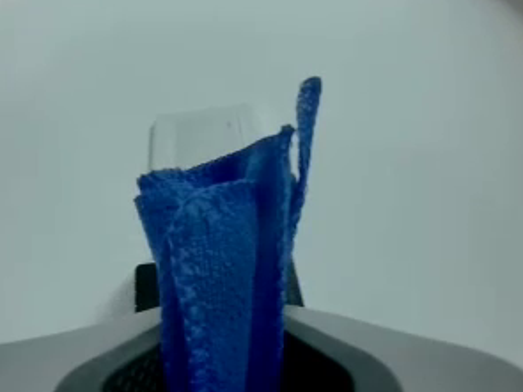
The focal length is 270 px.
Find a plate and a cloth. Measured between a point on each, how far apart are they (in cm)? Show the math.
Plate: pixel (202, 137), depth ≈ 19.3 cm
Cloth: pixel (226, 293), depth ≈ 6.6 cm
Gap across the image ≈ 6.2 cm
Depth gap = 19.3 - 6.6 = 12.7 cm
Straight-line distance = √(gap across the image² + depth gap²) = √(6.2² + 12.7²) = 14.1 cm
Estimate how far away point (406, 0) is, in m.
0.382
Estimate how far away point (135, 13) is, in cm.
34.4
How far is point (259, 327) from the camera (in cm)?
6.9
